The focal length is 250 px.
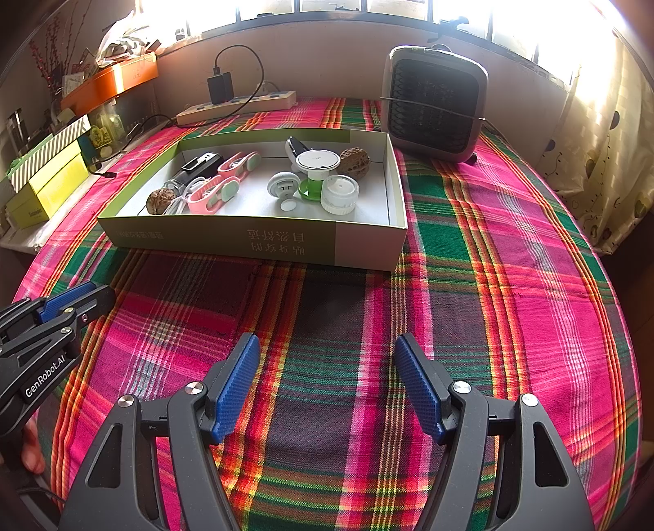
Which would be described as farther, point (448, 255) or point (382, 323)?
point (448, 255)

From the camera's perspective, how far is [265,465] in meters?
0.087

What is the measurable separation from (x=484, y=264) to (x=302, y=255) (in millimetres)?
130

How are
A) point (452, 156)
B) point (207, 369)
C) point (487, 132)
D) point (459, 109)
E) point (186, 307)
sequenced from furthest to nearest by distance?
point (487, 132) > point (452, 156) > point (459, 109) > point (186, 307) > point (207, 369)

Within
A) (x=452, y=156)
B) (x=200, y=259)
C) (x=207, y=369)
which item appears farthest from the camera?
(x=452, y=156)

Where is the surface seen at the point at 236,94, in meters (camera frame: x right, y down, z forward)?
(-0.209, -0.426, 0.456)

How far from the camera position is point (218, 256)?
16.3 cm

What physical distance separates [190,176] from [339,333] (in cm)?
19.7

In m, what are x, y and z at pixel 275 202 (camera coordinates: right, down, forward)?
(-0.040, -0.058, 0.196)

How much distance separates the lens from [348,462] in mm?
88

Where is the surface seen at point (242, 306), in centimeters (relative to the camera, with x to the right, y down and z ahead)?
(-4.8, 1.8, 14.0)

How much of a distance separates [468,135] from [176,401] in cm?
31.5

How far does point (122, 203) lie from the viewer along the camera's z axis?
0.172 metres

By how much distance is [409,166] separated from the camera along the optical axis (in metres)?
0.240

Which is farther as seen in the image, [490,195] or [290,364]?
[490,195]

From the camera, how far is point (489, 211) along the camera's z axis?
0.194m

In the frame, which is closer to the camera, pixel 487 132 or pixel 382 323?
pixel 382 323

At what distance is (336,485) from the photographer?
8.1cm

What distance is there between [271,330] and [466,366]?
10.8 centimetres

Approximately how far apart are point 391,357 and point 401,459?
53 millimetres

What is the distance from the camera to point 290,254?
0.151 m

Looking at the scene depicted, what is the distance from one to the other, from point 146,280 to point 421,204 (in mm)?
229

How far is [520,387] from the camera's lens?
0.330ft
